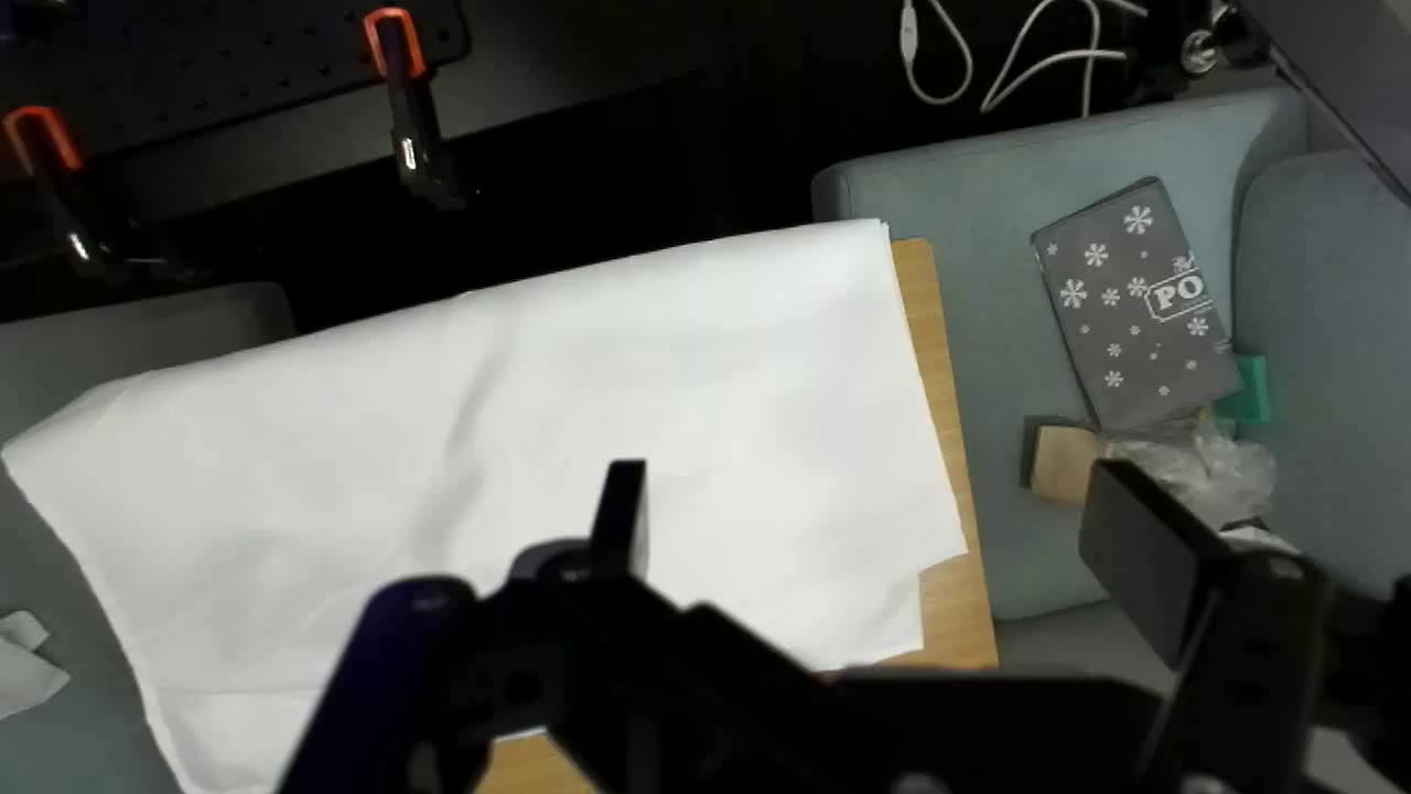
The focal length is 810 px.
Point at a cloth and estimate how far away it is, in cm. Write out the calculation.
Pixel: (706, 365)
Edge pixels: (99, 601), (930, 420)
Span in pixels = √((930 - 99)² + (601 - 420)²) = 850 px
True span ≈ 67.1 cm
Depth = focal length × true span / span in pixels = 810 × 67.1 / 850 = 63.9 cm
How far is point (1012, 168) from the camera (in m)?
0.990
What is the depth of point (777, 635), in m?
0.707
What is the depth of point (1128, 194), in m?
1.009
